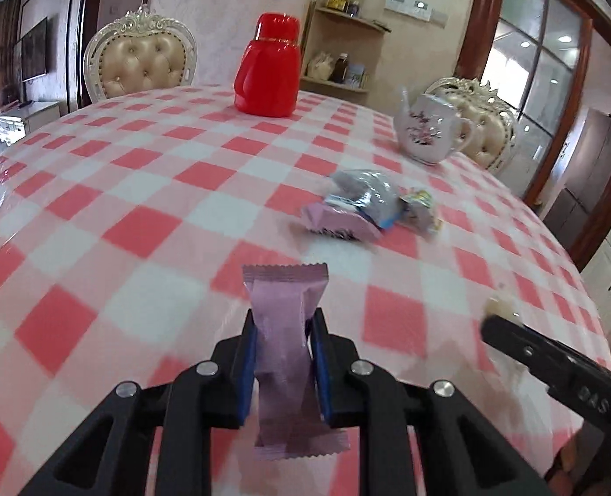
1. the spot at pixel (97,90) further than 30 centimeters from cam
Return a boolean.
True
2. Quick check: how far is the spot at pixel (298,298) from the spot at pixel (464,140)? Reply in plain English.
54.1 centimeters
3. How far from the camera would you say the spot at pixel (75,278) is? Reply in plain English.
About 14.8 centimeters.
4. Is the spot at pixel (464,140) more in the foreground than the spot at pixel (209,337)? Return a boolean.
False
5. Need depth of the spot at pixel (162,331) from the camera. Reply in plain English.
The camera is 14.5 centimeters from the spot at pixel (162,331).
